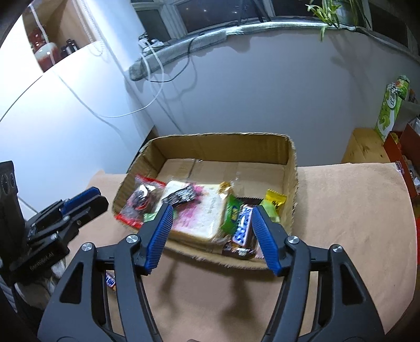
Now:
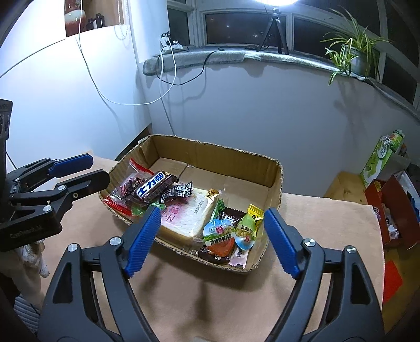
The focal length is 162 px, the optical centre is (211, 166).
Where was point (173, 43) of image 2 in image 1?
[152, 42]
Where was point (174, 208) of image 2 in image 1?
[188, 212]
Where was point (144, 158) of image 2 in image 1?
[151, 165]
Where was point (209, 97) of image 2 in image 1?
[203, 84]
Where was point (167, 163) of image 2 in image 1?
[175, 163]
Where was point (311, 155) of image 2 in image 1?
[321, 118]
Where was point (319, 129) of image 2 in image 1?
[323, 89]
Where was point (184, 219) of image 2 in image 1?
[201, 220]
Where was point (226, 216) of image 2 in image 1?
[244, 207]
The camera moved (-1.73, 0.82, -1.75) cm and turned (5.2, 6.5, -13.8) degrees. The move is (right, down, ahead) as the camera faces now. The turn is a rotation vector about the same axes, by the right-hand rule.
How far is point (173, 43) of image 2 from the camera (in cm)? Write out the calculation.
In image 1: (152, 42)
Lens distortion: too large to triangulate
Depth ≈ 62.5 cm
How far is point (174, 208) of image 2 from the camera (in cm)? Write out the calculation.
In image 1: (188, 212)
Lens distortion: small
With the camera's turn undone = (188, 212) rotated by (-5.2, -6.5, 13.8) degrees = (155, 220)
Disparity in x = 155 − 174 = -19 px
Pixels from centre = 155 − 211 = -56 px
Depth = (focal length × move right − pixels from centre × move ahead) / disparity = (162 × (-1.73) − (-56) × (-1.75)) / (-19) = (-280.26 − 98) / (-19) = -378.26 / (-19) = 19.9 cm
